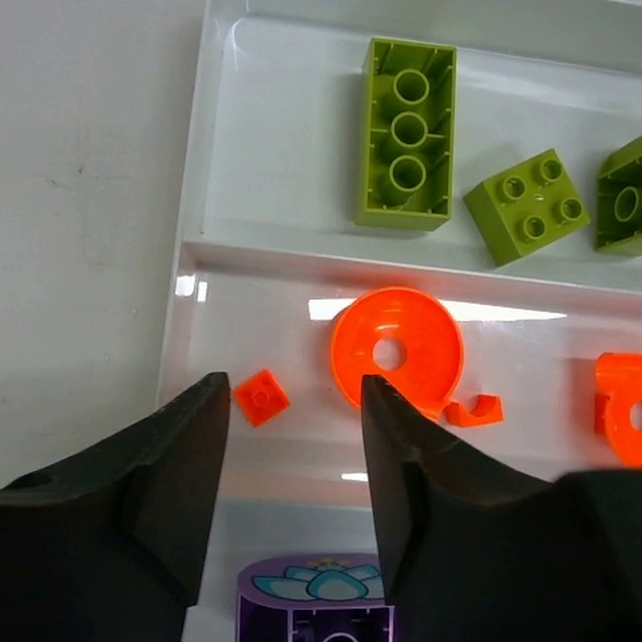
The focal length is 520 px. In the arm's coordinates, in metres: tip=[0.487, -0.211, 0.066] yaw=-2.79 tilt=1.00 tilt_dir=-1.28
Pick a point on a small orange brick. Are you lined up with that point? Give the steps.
Small orange brick: at (258, 395)
Spot straight below the gripper: (294, 386)
Offset right in the image ≈ -0.013 m
Offset up in the image ≈ -0.004 m
Image right, in the arm's axes = (cos(yaw), sin(yaw)) = (cos(-2.79), sin(-2.79)) = (-0.939, -0.344)
Image up, in the arm's axes = (-sin(yaw), cos(yaw)) = (0.344, -0.939)
Move = offset right × image right + offset up × image up = -0.013 × (-0.939, -0.344) + (-0.004) × (0.344, -0.939) = (0.011, 0.008) m
Goal = tip + move = (0.487, -0.211) + (0.011, 0.008) = (0.498, -0.203) m
Length of the move = √(0.011² + 0.008²) = 0.014 m
Lined up (within 0.02 m)? 0.014 < 0.02, so yes
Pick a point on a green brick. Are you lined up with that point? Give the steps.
Green brick: at (528, 206)
Spot straight below the gripper: (294, 386)
Offset right in the image ≈ 0.084 m
Offset up in the image ≈ 0.064 m
Image right, in the arm's axes = (cos(yaw), sin(yaw)) = (cos(-2.79), sin(-2.79)) = (-0.939, -0.344)
Image up, in the arm's axes = (-sin(yaw), cos(yaw)) = (0.344, -0.939)
Move = offset right × image right + offset up × image up = 0.084 × (-0.939, -0.344) + 0.064 × (0.344, -0.939) = (-0.057, -0.089) m
Goal = tip + move = (0.487, -0.211) + (-0.057, -0.089) = (0.430, -0.300) m
Length of the move = √((-0.057)² + (-0.089)²) = 0.106 m
Lined up (within 0.02 m)? 0.106 ≥ 0.02, so no
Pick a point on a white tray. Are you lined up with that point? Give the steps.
White tray: at (574, 76)
Spot straight below the gripper: (294, 386)
Offset right in the image ≈ 0.115 m
Offset up in the image ≈ 0.126 m
Image right, in the arm's axes = (cos(yaw), sin(yaw)) = (cos(-2.79), sin(-2.79)) = (-0.939, -0.344)
Image up, in the arm's axes = (-sin(yaw), cos(yaw)) = (0.344, -0.939)
Move = offset right × image right + offset up × image up = 0.115 × (-0.939, -0.344) + 0.126 × (0.344, -0.939) = (-0.065, -0.158) m
Goal = tip + move = (0.487, -0.211) + (-0.065, -0.158) = (0.422, -0.369) m
Length of the move = √((-0.065)² + (-0.158)²) = 0.171 m
Lined up (within 0.02 m)? 0.171 ≥ 0.02, so no
